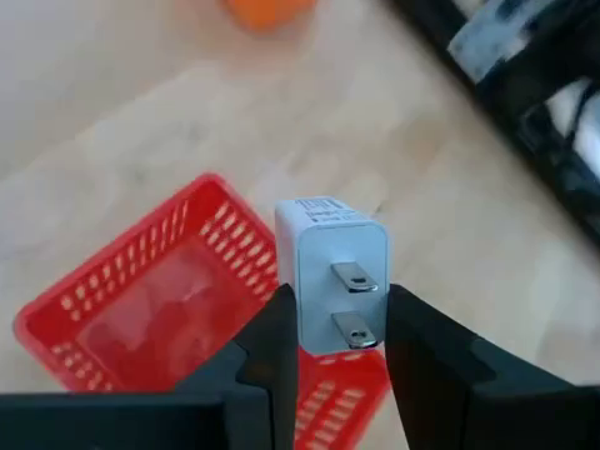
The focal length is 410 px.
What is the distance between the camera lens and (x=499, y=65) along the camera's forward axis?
415mm

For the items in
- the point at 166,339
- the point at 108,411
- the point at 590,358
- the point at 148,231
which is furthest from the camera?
the point at 590,358

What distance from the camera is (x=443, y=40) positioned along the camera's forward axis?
1.361 feet

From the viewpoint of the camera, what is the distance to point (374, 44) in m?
0.388

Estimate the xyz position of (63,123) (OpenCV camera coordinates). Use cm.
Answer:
(-14.2, -6.1, 24.0)

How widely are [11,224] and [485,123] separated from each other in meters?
0.429

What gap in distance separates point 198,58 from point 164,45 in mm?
24

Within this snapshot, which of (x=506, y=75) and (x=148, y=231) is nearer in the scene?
(x=148, y=231)

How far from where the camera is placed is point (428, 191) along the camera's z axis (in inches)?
14.30

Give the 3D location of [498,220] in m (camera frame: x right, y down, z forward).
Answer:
(0.194, -0.004, 0.396)

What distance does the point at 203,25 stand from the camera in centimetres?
30.6

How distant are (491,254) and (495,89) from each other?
174 millimetres

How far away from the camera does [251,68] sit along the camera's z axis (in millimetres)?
315

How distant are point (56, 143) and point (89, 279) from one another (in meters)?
0.103

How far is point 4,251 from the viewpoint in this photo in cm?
20.9

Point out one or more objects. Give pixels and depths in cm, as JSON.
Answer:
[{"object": "white plug block", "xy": [331, 270], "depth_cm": 10.1}, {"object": "red bin", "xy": [133, 306], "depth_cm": 22.7}]

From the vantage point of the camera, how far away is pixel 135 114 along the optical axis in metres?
0.262

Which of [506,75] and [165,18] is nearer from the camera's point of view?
[165,18]
